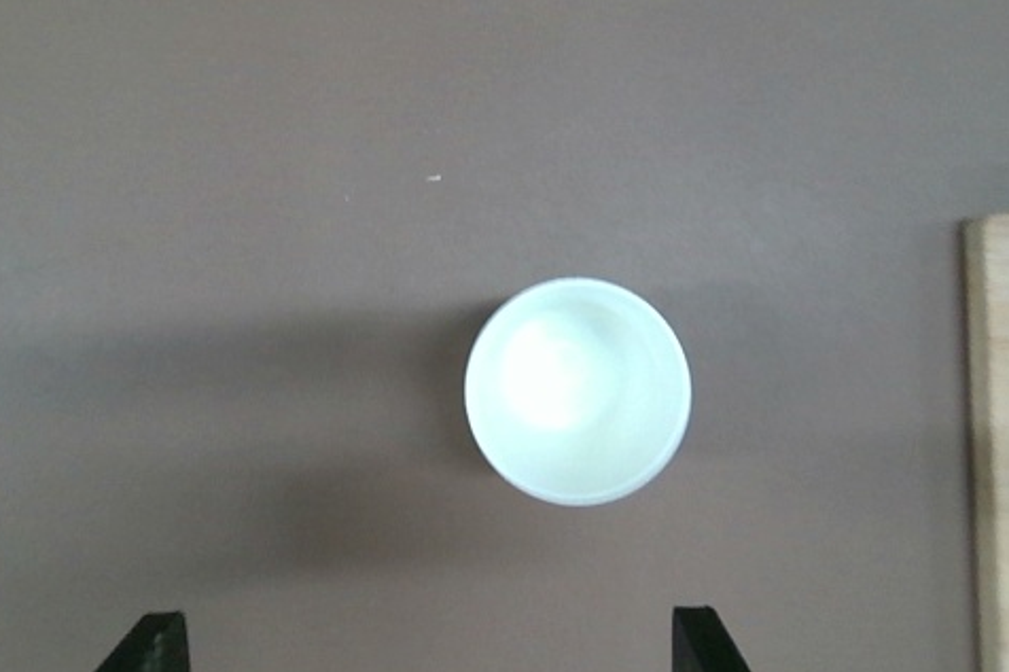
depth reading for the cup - 346 millimetres.
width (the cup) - 81 millimetres.
